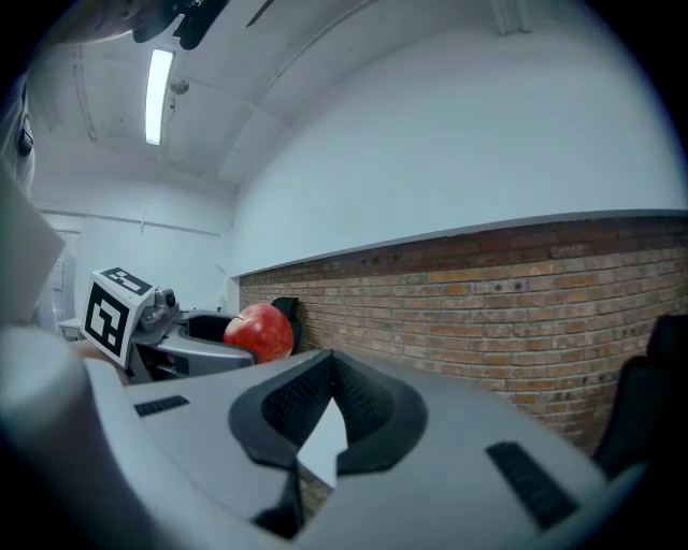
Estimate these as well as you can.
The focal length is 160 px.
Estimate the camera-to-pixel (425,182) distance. 56.9 cm.
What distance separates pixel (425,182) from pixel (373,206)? 25.1 cm.
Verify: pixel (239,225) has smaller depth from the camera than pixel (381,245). No.
